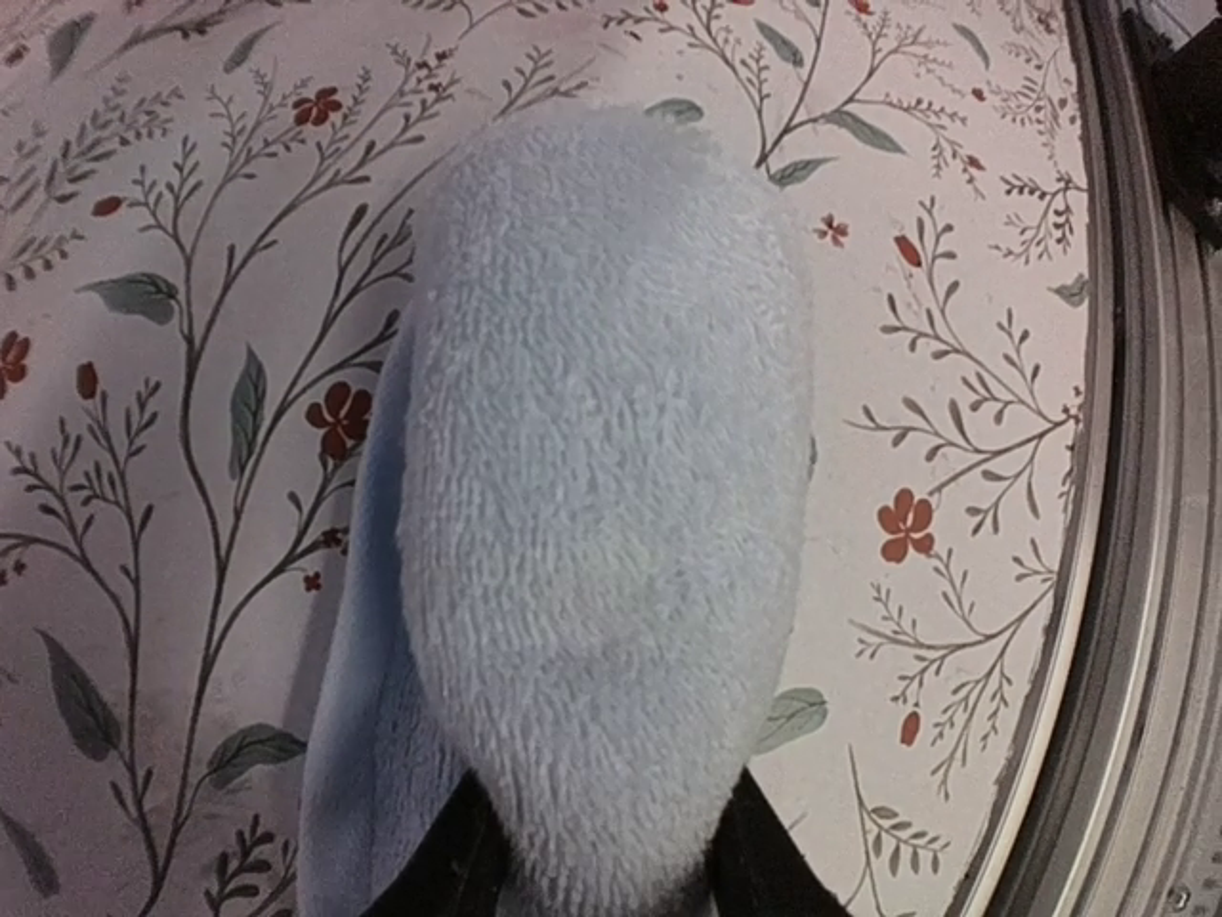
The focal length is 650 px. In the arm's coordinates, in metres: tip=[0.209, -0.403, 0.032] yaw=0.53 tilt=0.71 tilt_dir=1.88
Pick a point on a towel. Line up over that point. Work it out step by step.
Towel: pixel (569, 593)
Going straight down, the gripper lands at: (607, 778)
Gap right in the picture ~ -0.011 m
Gap up in the picture ~ 0.029 m
Picture right, in the arm's axes = (cos(yaw), sin(yaw)) = (cos(0.53), sin(0.53)) = (0.863, 0.506)
Picture up, in the arm's axes = (-sin(yaw), cos(yaw)) = (-0.506, 0.863)
Move = gap right * picture right + gap up * picture up = -0.011 * (0.863, 0.506) + 0.029 * (-0.506, 0.863) = (-0.024, 0.019) m
New position = tip + move = (0.209, -0.403) + (-0.024, 0.019) = (0.185, -0.384) m
Length of the move = sqrt((-0.024)**2 + 0.019**2) = 0.031 m
Lined up to begin with (within 0.02 m)? 0.031 >= 0.02, so no
